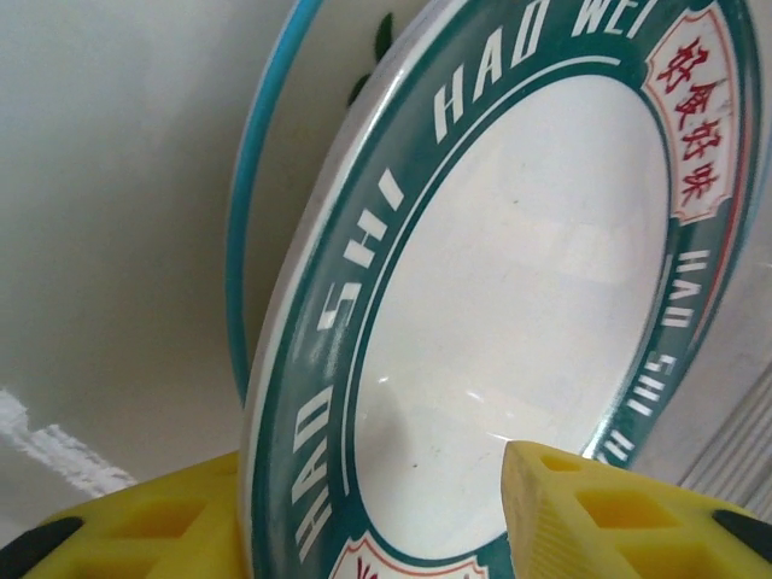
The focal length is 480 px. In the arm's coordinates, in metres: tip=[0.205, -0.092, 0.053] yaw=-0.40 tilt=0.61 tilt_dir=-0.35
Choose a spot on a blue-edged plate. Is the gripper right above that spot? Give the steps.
Blue-edged plate: at (241, 205)
Spot straight below the gripper: (307, 374)
Offset right in the picture ≈ -0.011 m
Offset up in the picture ≈ 0.045 m
Picture right, in the arm's axes = (cos(yaw), sin(yaw)) = (cos(-0.40), sin(-0.40)) = (0.921, -0.389)
Picture up, in the arm's axes = (-sin(yaw), cos(yaw)) = (0.389, 0.921)
Move = offset right * picture right + offset up * picture up = -0.011 * (0.921, -0.389) + 0.045 * (0.389, 0.921) = (0.007, 0.046) m
Goal = tip + move = (0.205, -0.092) + (0.007, 0.046) = (0.212, -0.046) m
Distance to move = sqrt(0.007^2 + 0.046^2) = 0.047 m
Lined up (within 0.02 m)? 0.047 >= 0.02, so no
